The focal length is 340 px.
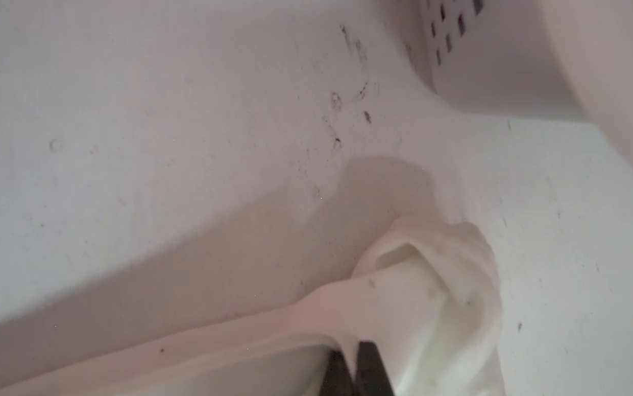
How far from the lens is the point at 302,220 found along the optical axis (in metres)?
0.137

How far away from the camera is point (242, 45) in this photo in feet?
0.436

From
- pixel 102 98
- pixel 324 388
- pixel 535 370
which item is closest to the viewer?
pixel 324 388

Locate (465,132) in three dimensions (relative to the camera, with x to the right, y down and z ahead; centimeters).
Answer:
(6.7, -2.7, 14.6)

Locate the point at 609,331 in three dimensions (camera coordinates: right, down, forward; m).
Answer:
(0.142, 0.060, 0.158)

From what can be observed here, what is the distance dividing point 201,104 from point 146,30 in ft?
0.103

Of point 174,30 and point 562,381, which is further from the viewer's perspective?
point 562,381

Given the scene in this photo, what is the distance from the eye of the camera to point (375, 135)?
0.461 ft

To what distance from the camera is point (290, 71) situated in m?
0.135

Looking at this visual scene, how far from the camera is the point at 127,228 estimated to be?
128 mm

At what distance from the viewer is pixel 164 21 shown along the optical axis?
0.129 metres

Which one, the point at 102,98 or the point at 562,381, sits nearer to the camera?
the point at 102,98

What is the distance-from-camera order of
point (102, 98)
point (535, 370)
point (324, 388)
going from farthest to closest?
point (535, 370)
point (102, 98)
point (324, 388)

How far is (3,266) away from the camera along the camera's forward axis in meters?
0.123

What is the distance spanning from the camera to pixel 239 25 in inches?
5.22

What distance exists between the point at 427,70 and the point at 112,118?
12.4cm

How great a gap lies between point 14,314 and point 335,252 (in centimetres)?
10.6

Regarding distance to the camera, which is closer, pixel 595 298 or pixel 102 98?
pixel 102 98

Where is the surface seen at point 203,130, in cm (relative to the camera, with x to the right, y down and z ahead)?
(-4.2, -2.4, 13.1)

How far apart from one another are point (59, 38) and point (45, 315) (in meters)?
0.088

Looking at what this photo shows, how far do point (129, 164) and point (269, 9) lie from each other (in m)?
0.075

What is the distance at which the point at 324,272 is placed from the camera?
139mm

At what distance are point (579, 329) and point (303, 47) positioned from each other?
0.174m
